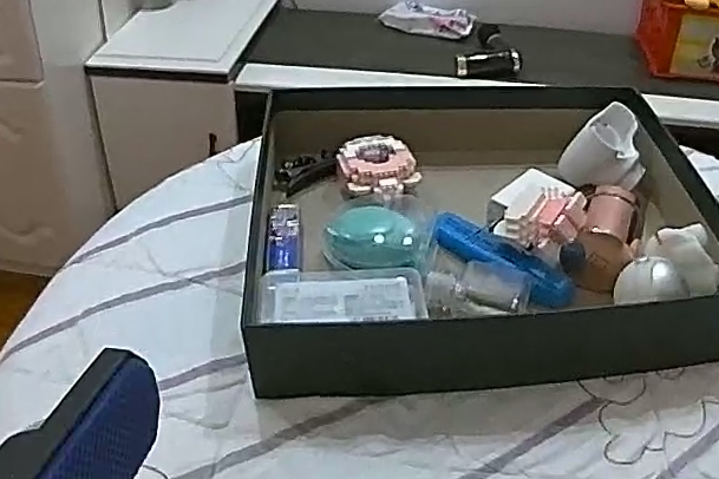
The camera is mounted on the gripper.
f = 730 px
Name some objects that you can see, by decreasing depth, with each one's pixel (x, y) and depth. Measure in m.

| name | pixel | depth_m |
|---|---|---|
| white cup | [605, 151] | 0.492 |
| teal oval case | [364, 235] | 0.420 |
| clear plastic box | [348, 296] | 0.375 |

